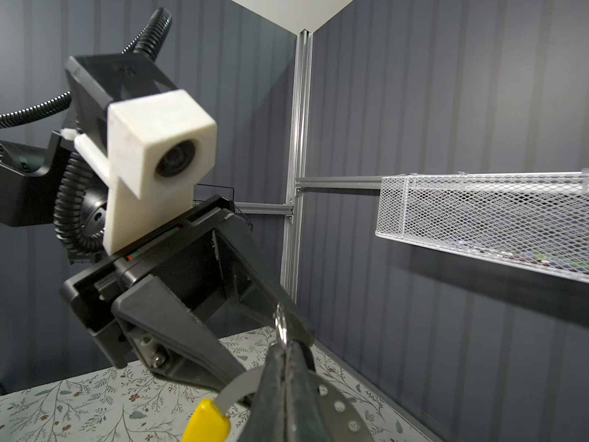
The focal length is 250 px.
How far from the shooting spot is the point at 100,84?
7.7 cm

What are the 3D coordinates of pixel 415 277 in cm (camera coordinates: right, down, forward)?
(26.1, 11.6, 55.2)

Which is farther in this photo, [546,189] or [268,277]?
[546,189]

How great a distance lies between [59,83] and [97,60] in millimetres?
669

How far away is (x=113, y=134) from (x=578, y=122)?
0.544 metres

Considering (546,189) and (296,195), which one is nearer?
(546,189)

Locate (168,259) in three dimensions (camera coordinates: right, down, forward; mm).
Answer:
(-67, 19, 131)

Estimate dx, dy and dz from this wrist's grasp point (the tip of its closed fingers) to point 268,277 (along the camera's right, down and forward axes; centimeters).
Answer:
(-1.0, -1.9, 4.4)

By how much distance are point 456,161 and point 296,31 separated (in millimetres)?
684

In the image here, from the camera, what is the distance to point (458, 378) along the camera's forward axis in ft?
1.593

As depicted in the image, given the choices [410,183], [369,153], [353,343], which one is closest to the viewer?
[410,183]

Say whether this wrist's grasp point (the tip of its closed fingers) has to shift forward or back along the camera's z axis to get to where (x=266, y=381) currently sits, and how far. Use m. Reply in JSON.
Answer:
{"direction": "back", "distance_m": 0.022}

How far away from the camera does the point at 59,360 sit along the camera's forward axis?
0.577 meters

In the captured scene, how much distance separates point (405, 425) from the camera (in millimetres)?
508

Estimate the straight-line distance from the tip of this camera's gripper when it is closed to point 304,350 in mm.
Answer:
35

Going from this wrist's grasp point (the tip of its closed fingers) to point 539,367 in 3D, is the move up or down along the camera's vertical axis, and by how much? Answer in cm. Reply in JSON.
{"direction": "down", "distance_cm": 15.9}

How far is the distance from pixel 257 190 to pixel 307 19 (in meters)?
0.538

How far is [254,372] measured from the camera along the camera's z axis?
0.343 feet

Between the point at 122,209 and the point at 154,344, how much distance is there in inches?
2.72

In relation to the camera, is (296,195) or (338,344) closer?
(338,344)

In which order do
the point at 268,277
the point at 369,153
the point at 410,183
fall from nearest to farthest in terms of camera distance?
the point at 268,277 < the point at 410,183 < the point at 369,153

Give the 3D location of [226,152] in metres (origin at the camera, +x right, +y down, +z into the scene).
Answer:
(-0.210, -0.198, 0.751)

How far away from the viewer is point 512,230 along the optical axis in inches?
14.15

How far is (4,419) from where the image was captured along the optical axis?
43.4cm

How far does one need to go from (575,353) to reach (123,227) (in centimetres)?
56.3

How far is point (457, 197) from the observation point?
16.13 inches

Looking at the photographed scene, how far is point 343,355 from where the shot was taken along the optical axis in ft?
2.386
